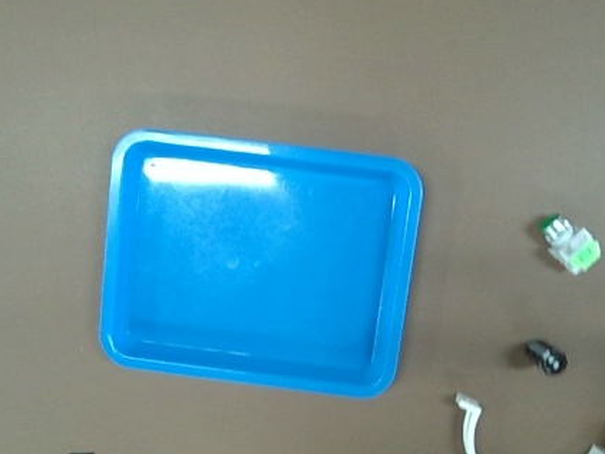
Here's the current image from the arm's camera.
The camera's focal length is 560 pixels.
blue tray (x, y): <128, 258>
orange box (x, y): not in the image
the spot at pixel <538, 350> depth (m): 0.597
